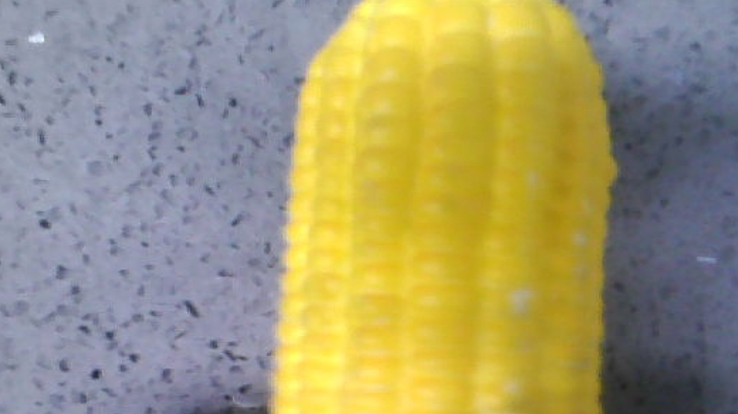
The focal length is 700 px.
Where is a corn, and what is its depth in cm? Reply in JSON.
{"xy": [442, 342], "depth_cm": 8.9}
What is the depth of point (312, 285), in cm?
9.7
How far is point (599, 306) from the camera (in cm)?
9.9
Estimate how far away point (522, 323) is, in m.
0.090
